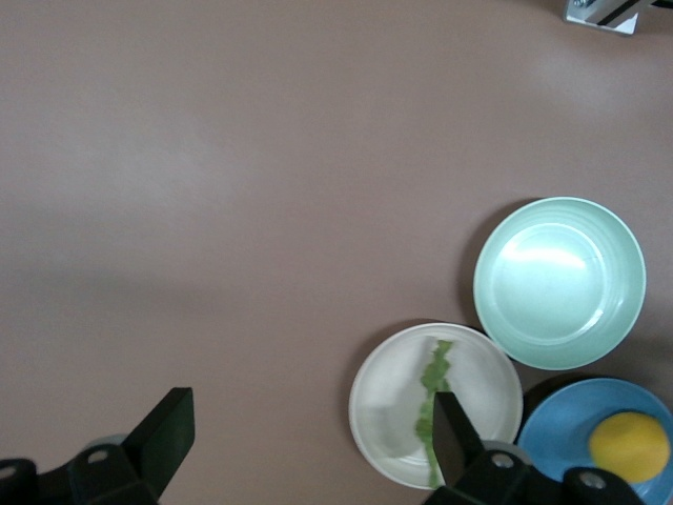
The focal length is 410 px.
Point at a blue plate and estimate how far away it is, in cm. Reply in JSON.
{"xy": [557, 421], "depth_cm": 47.7}
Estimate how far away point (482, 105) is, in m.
0.463
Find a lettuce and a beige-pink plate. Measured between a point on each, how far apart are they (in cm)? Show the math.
Lettuce: pixel (431, 381), depth ~ 47.7 cm
Beige-pink plate: pixel (383, 411), depth ~ 47.6 cm
Difference in the image plane ~ 6.7 cm
Depth difference = 47.7 - 47.6 = 0.1 cm
Straight-line distance = sqrt(difference in the image plane**2 + depth difference**2) = sqrt(6.7**2 + 0.1**2) = 6.7 cm
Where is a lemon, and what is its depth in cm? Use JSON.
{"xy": [630, 445], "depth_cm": 43.8}
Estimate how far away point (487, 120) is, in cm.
46.4
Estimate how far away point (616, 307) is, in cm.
47.1
